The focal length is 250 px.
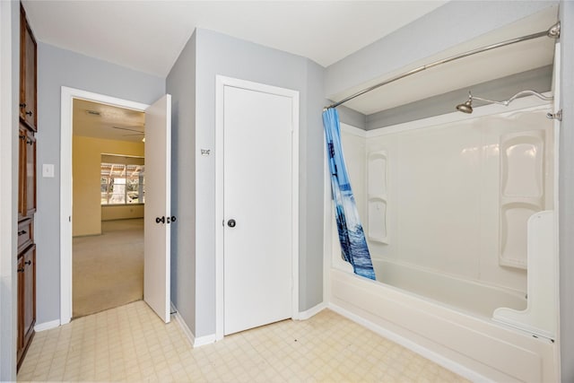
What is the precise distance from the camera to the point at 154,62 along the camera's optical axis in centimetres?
239

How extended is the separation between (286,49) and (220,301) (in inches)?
86.3

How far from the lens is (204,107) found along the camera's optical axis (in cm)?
191

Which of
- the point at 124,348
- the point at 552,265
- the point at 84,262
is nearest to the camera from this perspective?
the point at 552,265

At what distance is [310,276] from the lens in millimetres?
2369

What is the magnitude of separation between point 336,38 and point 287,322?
8.04 ft

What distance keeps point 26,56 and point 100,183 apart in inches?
212

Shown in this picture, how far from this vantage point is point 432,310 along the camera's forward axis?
1.73 meters

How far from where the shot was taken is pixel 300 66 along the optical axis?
2297mm

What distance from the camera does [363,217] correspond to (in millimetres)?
3266

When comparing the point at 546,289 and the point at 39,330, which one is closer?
the point at 546,289

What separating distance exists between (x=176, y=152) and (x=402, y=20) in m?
2.11

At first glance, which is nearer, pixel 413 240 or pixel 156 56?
pixel 156 56

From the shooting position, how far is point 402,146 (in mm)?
2977

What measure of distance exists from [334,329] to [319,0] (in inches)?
97.5

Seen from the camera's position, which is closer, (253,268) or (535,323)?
(535,323)

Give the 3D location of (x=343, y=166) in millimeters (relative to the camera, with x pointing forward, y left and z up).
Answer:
(2371, -541, 239)

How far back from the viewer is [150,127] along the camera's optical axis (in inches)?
98.6

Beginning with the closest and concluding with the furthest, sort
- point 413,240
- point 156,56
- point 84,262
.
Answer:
point 156,56 < point 413,240 < point 84,262

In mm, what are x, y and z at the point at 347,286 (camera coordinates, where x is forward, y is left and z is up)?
(2320, -563, -884)

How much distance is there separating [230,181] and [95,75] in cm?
170

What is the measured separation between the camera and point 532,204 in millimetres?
2102

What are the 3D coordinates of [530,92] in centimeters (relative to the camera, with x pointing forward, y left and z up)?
(148, -144, 58)
